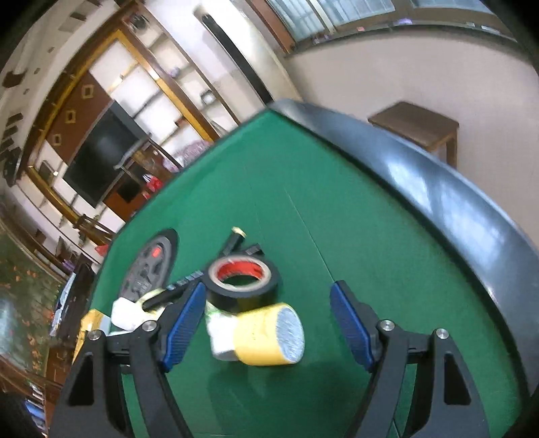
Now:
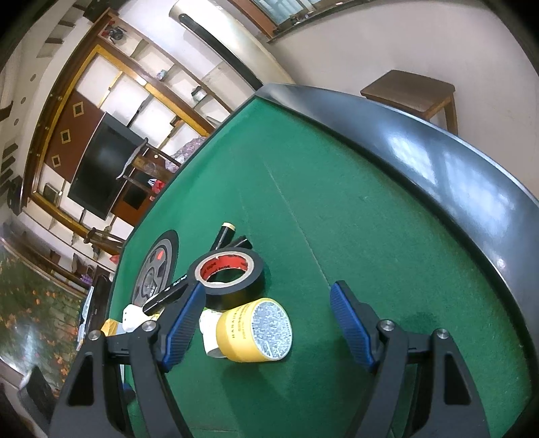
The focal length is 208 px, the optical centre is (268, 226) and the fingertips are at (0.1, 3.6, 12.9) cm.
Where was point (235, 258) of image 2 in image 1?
[249, 264]
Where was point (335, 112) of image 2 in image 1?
[348, 136]
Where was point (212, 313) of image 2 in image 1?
[222, 315]
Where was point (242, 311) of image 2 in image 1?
[264, 315]
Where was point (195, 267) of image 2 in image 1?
[207, 269]
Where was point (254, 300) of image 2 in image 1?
[269, 305]
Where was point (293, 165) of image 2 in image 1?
[308, 182]
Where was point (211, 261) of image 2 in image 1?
[224, 265]
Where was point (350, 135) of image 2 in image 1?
[362, 159]
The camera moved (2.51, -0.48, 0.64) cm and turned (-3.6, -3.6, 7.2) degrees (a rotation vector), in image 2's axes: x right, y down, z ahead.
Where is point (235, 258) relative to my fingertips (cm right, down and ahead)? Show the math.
Match in image 1: (249, 264)
Lens distortion: small
Corrected for the turn = (249, 264) rotated by (3.6, 3.6, -7.2) degrees = (266, 252)
Parallax in x = 266 - 235 = 31 px
Pixels from centre = 266 - 268 = -2 px
Depth = (focal length * move right - pixels from centre * move ahead) / parallax = (208 * 2.51 - (-2) * 0.64) / 31 = (522.08 - (-1.28)) / 31 = 523.36 / 31 = 16.9 cm
Right of the camera = (x - centre x) * depth / focal length = (235 - 268) * 16.9 / 208 = -2.7 cm
Down from the camera = (y - centre y) * depth / focal length = (258 - 226) * 16.9 / 208 = 2.6 cm
From the fingertips = (right, down, depth) - fingertips = (-2.7, 2.6, 16.9) - (0.1, 3.6, 12.9) = (-2.8, -1.0, 4.0) cm
Is that point where the fingertips would close? no
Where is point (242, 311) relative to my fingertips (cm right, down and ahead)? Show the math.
Match in image 1: (264, 315)
Lens distortion: small
Corrected for the turn = (264, 315) rotated by (3.6, 3.6, -7.2) degrees = (287, 299)
Parallax in x = 287 - 242 = 45 px
Pixels from centre = 287 - 268 = 19 px
Depth = (focal length * move right - pixels from centre * move ahead) / parallax = (208 * 2.51 - 19 * 0.64) / 45 = (522.08 - 12.16) / 45 = 509.92 / 45 = 11.3 cm
Right of the camera ≈ -1.5 cm
Down from the camera ≈ 4.9 cm
From the fingertips = (right, down, depth) - fingertips = (-1.5, 4.9, 11.3) - (0.1, 3.6, 12.9) = (-1.6, 1.3, -1.6) cm
Is that point where the fingertips would close? yes
